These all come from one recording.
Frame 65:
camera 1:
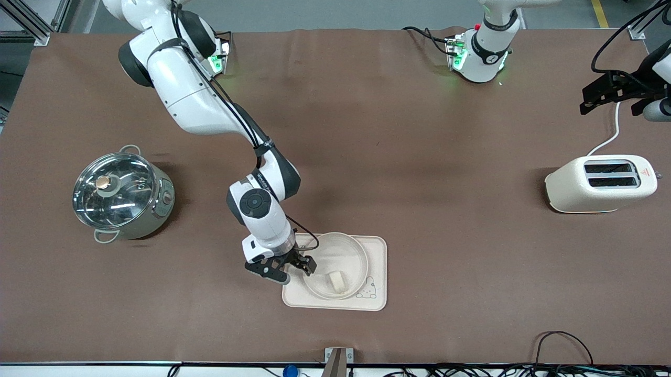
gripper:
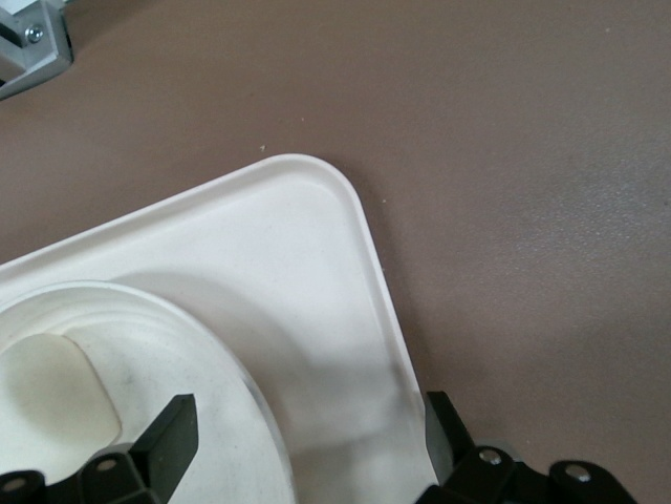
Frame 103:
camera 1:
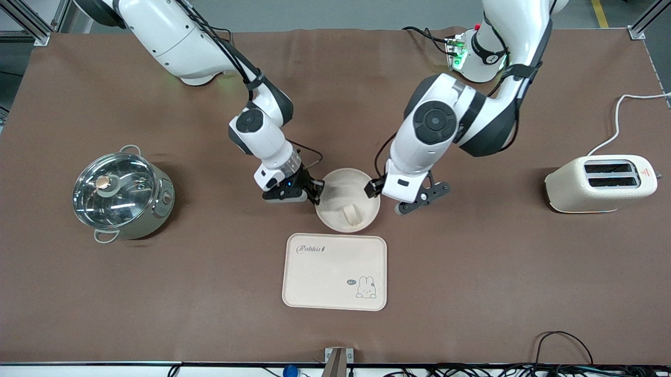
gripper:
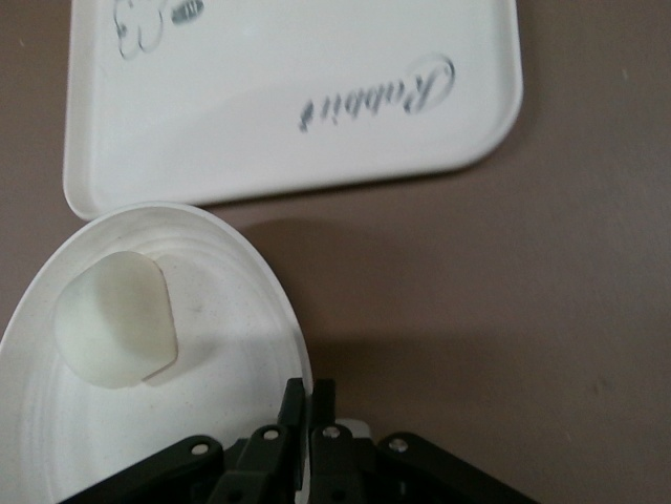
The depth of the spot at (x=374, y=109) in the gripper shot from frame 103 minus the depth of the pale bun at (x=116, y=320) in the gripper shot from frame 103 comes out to 30 mm.
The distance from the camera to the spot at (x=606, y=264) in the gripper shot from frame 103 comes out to 170 mm.
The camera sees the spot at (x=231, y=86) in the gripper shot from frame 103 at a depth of 250 mm.
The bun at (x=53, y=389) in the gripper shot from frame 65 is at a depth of 170 mm.
